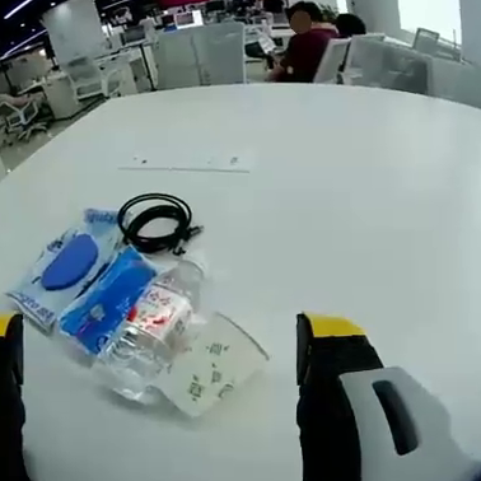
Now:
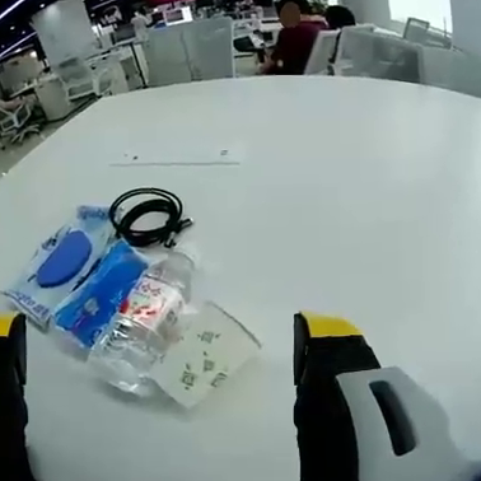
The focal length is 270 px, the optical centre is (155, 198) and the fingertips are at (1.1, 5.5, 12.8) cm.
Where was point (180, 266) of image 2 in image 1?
[189, 276]
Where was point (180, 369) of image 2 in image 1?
[187, 380]
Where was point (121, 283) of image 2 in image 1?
[128, 289]
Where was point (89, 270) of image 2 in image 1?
[96, 274]
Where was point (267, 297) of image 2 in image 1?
[274, 303]
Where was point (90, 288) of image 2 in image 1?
[97, 294]
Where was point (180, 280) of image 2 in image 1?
[188, 289]
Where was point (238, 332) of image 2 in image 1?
[246, 344]
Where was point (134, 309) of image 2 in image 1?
[141, 318]
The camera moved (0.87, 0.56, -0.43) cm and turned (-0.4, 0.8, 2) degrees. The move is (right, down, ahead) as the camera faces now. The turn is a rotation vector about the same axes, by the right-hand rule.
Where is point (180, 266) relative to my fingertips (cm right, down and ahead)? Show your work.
In image 1: (189, 276)
Lens distortion: small
With the camera's turn undone = (189, 276) rotated by (0.4, -0.8, -2) degrees = (188, 273)
Parallax in x = 188 - 180 = 8 px, too small to triangulate
Depth by eye: about 30.4 cm
Right of the camera: about 2.9 cm
Down from the camera: about 7.8 cm
Offset = (right, down, depth) - fingertips = (2.9, 7.8, 30.4) - (1.1, 5.5, 12.8) = (1.8, 2.3, 17.6) cm
Between the fingers? no
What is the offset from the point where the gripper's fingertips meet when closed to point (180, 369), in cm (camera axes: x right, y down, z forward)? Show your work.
In image 1: (187, 380)
Lens distortion: too large to triangulate
Depth by eye: about 18.9 cm
Right of the camera: about 2.1 cm
Down from the camera: about 14.1 cm
Offset = (right, down, depth) - fingertips = (2.1, 14.1, 18.9) - (1.1, 5.5, 12.8) = (1.0, 8.6, 6.1) cm
Between the fingers? no
